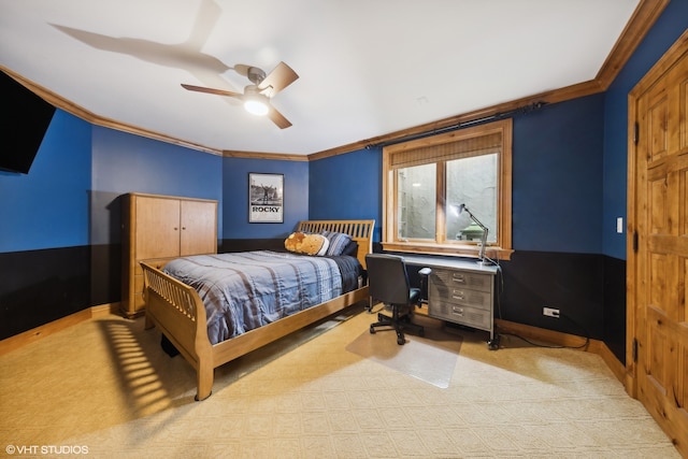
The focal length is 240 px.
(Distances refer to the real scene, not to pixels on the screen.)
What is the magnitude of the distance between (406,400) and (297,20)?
109 inches

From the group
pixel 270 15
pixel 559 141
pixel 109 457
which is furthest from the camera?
pixel 559 141

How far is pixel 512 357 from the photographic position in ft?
7.55

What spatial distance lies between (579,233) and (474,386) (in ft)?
6.14

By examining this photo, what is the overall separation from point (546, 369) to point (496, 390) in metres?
0.66

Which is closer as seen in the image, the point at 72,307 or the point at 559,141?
the point at 559,141

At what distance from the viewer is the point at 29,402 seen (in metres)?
1.67

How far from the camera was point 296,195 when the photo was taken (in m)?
4.93

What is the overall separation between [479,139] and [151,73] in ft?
11.9

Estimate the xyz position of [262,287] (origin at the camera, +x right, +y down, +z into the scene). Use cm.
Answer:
(-74, 53, 222)

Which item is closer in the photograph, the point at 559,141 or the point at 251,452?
the point at 251,452

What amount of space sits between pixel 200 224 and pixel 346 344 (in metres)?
3.01

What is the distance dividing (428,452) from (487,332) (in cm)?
187

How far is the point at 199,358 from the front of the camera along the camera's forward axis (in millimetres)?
1720

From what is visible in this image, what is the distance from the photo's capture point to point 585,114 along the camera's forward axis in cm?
240

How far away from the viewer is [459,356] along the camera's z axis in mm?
2330

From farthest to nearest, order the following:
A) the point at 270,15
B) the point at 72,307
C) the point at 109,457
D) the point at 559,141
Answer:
the point at 72,307, the point at 559,141, the point at 270,15, the point at 109,457

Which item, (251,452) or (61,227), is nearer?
(251,452)

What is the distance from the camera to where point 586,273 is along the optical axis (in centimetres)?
241

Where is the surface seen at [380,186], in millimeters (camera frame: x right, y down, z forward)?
(587, -701, 3973)

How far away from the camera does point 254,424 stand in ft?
5.03

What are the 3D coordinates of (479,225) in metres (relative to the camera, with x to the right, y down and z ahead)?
(1.58, -0.05, 2.84)

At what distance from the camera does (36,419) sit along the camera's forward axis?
1.53 meters
